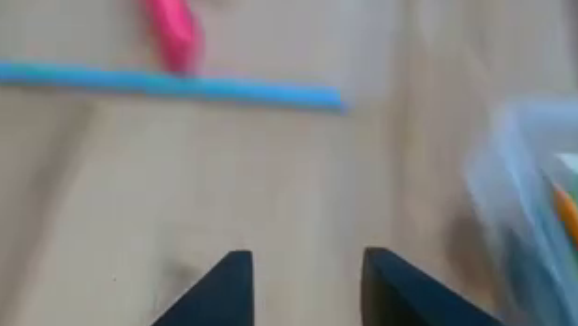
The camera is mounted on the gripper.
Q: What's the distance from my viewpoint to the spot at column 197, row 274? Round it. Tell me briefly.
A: Around 21 cm.
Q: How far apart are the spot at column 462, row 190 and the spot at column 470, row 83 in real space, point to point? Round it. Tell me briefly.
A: Around 6 cm.
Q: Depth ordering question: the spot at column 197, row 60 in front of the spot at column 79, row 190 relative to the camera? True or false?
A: false
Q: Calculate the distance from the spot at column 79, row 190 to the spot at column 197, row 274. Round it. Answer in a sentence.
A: It comes to 5 cm.
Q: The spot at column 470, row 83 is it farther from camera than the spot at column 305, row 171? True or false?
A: true
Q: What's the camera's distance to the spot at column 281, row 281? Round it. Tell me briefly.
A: Roughly 22 cm from the viewpoint.
